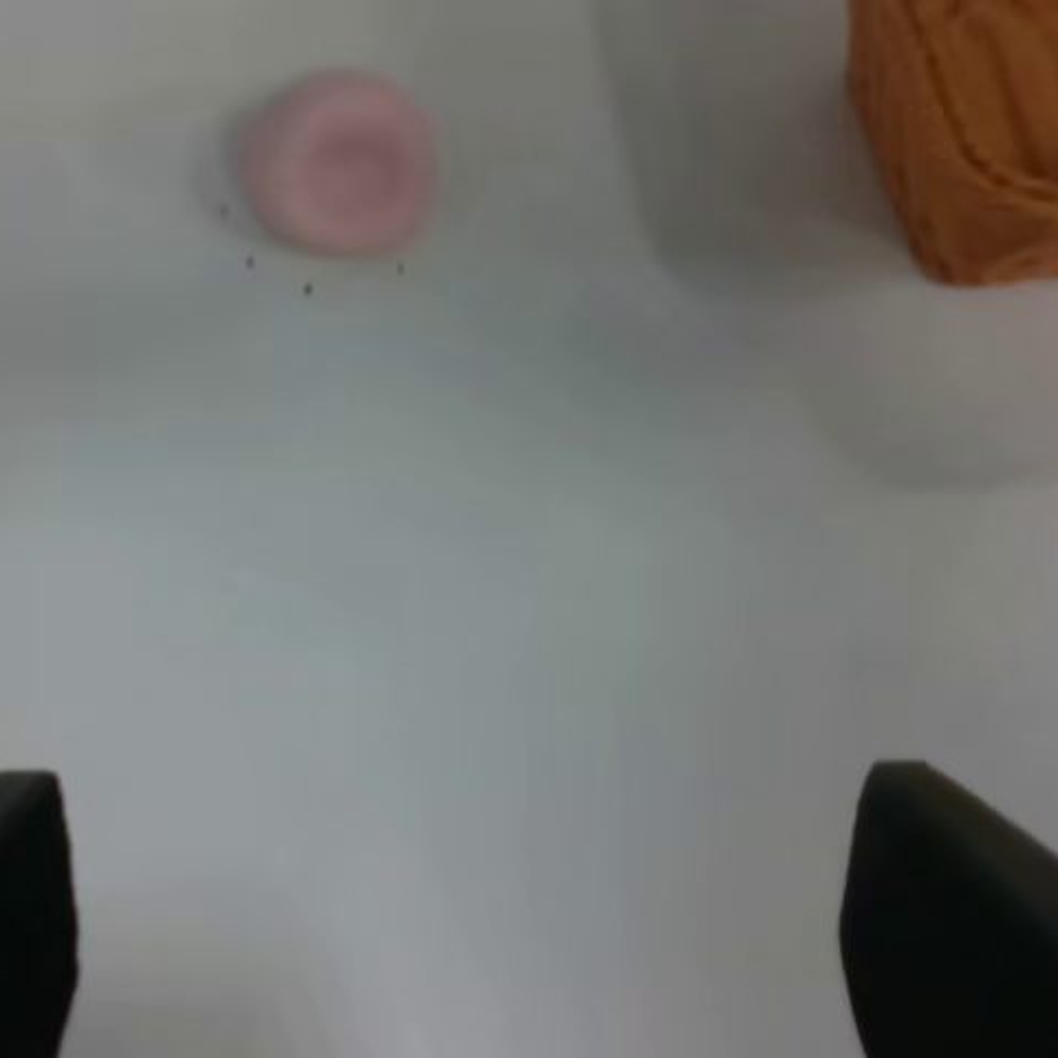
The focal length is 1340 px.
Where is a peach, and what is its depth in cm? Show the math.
Location: (342, 162)
Opposite edges: (332, 71), (332, 256)
Size in the image = 256 - 71 = 185 px
Real size: about 6.4 cm
Depth = focal length * real size / size in the image = 1340 * 6.4 / 185 = 46.4 cm
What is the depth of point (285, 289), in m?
0.49
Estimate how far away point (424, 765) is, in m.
0.41
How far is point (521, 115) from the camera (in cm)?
52.4
